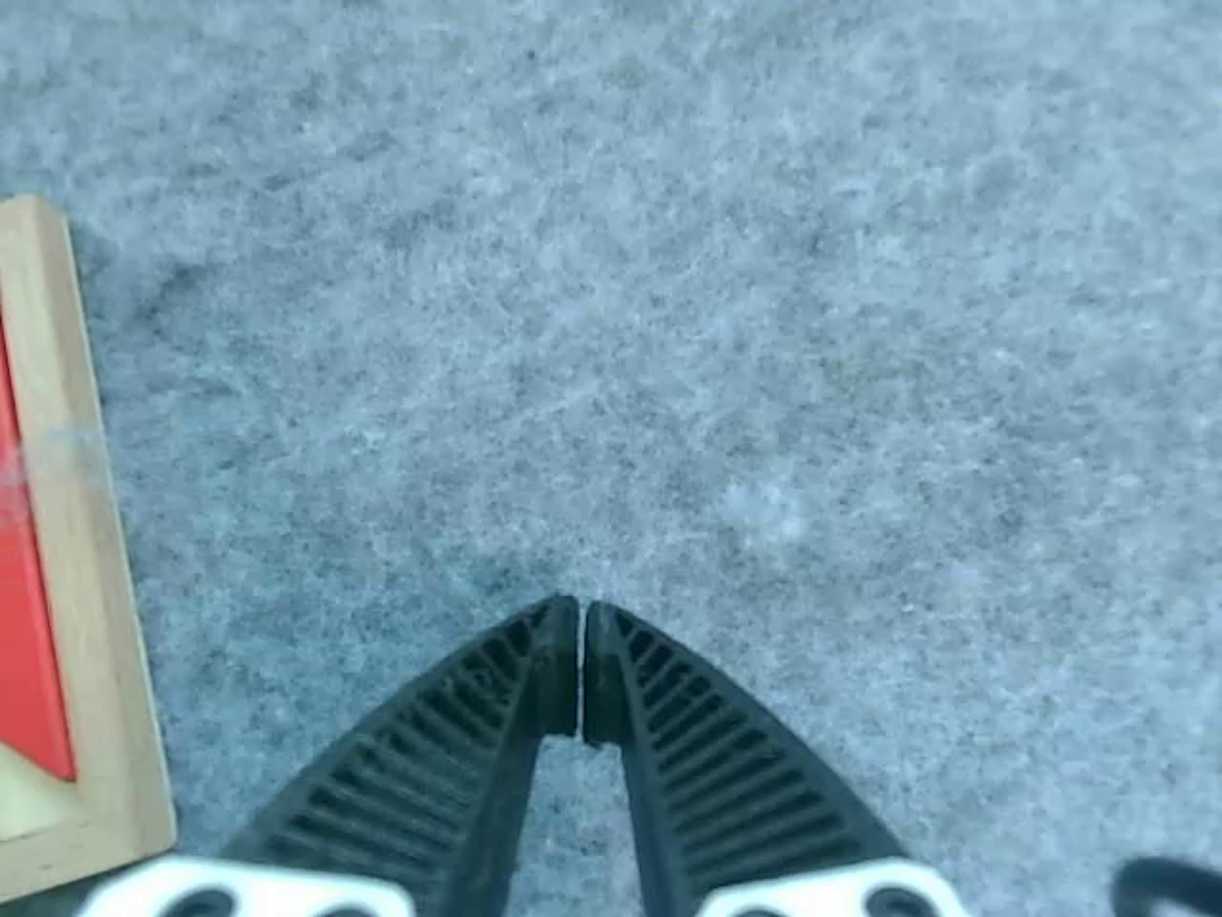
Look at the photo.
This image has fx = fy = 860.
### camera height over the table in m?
0.140

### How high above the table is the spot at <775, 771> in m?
0.042

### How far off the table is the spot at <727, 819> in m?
0.048

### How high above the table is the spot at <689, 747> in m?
0.040

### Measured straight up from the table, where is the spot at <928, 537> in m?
0.000

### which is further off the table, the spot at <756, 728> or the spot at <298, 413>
spot at <756, 728>

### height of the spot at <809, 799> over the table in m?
0.044

